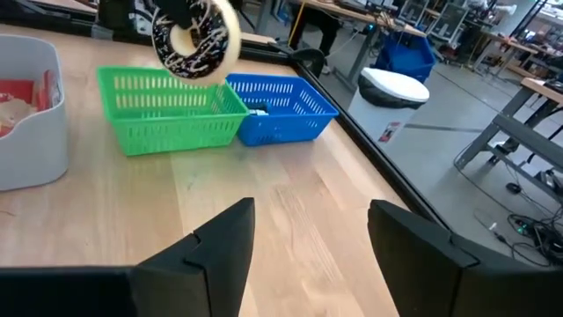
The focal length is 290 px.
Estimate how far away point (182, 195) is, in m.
0.296
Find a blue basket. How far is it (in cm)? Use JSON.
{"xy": [290, 123], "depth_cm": 39.2}
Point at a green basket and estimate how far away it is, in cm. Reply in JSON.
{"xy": [171, 123], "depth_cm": 30.3}
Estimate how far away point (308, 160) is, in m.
0.410
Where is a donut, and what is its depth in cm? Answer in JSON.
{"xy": [198, 51], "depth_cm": 23.4}
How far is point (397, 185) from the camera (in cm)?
41.8
